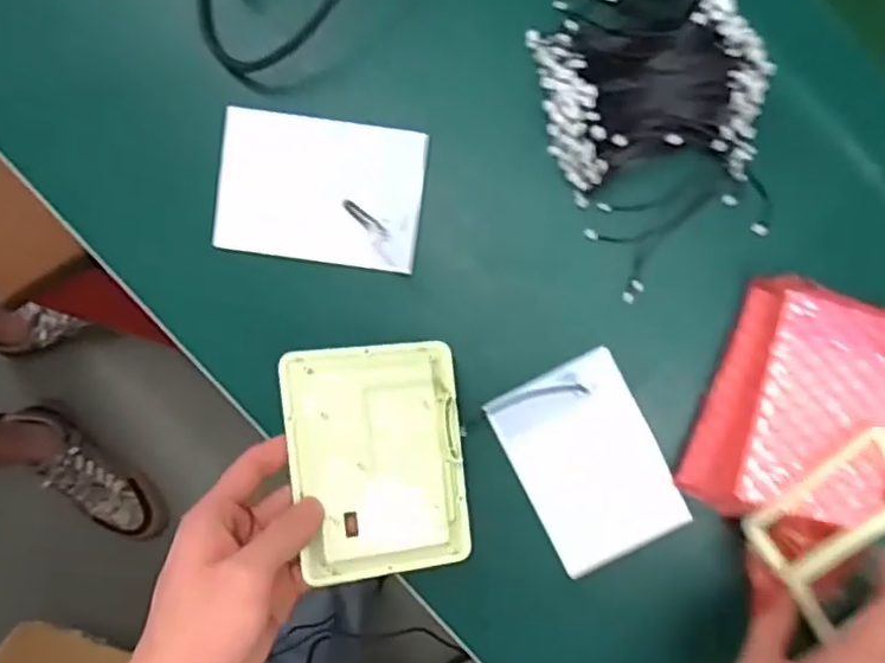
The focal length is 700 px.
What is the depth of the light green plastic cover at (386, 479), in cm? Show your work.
Opposite edges: (363, 347), (388, 575)
Physical span ~ 13.7 cm
Apparent span = sqrt((388 - 363)**2 + (575 - 347)**2) = 229 px
Distance from the camera = focal length * physical span / apparent span = 700 * 13.7 / 229 = 41.9 cm
